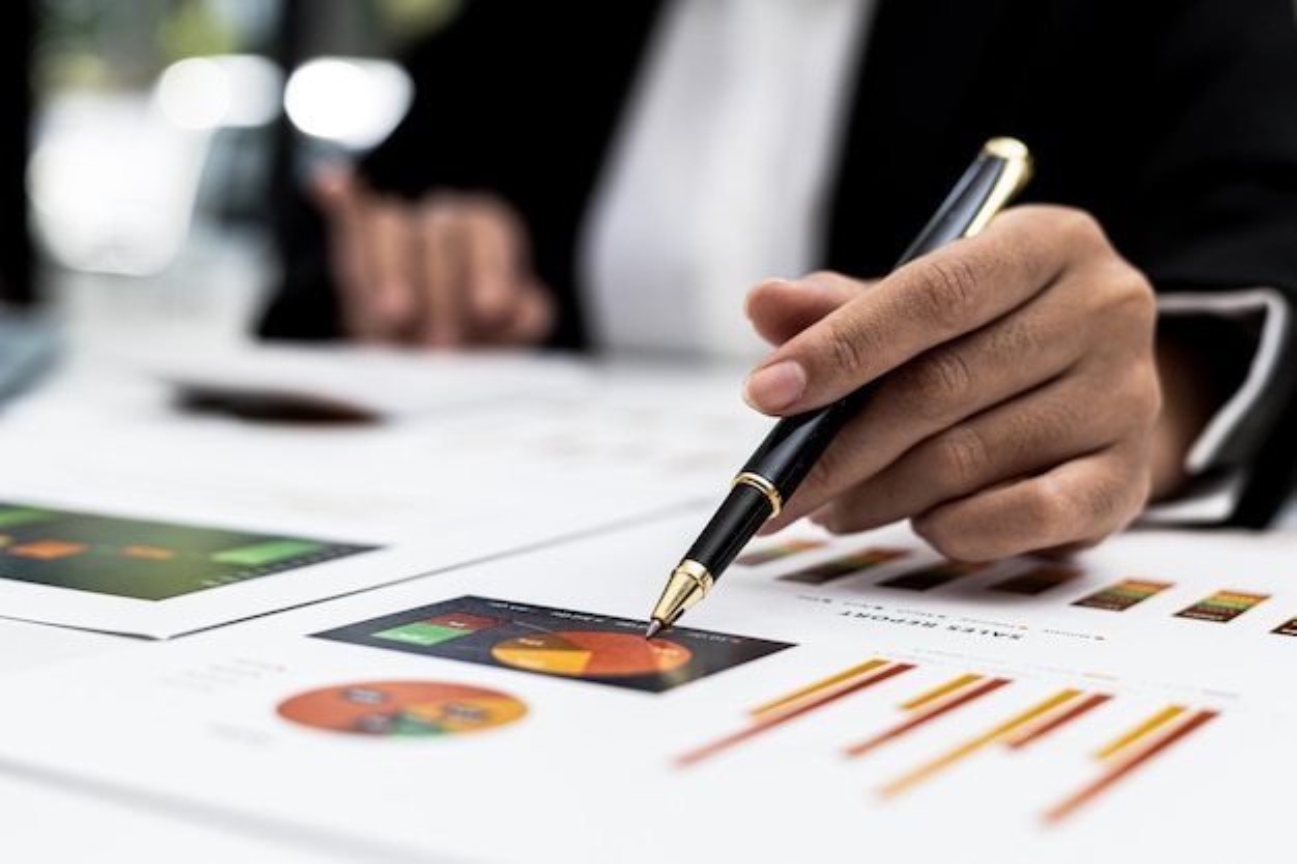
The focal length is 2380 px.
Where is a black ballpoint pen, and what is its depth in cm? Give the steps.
Location: (829, 419)
Edges: (651, 635), (1020, 141)
Size in the image = √((1020 - 651)² + (635 - 141)²) = 617 px
Real size ≈ 12.8 cm
Depth = focal length × real size / size in the image = 2380 × 12.8 / 617 = 49.4 cm
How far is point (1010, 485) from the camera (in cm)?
53.0
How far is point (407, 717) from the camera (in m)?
0.409
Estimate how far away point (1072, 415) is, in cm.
53.2
